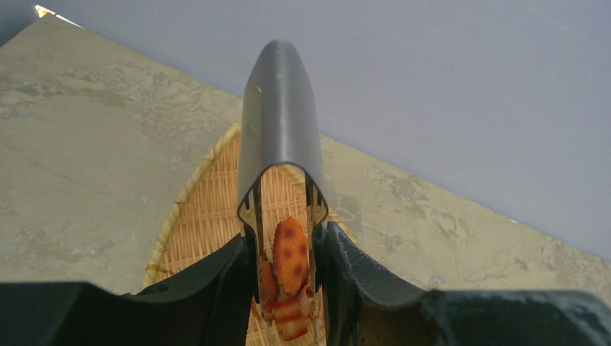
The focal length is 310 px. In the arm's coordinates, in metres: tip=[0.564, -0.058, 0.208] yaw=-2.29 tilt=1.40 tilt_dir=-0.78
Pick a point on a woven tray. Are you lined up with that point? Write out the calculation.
Woven tray: pixel (202, 225)
Spot straight below the gripper: (238, 296)
Error right in the image: about -0.044 m
Error up in the image: about 0.058 m
Image right, in the arm's axes = (cos(yaw), sin(yaw)) = (cos(-2.29), sin(-2.29)) = (-0.659, -0.752)
Image up, in the arm's axes = (-sin(yaw), cos(yaw)) = (0.752, -0.659)
Move = error right * image right + error up * image up = -0.044 * (-0.659, -0.752) + 0.058 * (0.752, -0.659) = (0.073, -0.005) m
New position = tip + move = (0.564, -0.058) + (0.073, -0.005) = (0.637, -0.063) m
Length of the move = sqrt(0.073^2 + (-0.005)^2) = 0.073 m
Lined up (within 0.02 m)? 0.073 >= 0.02, so no
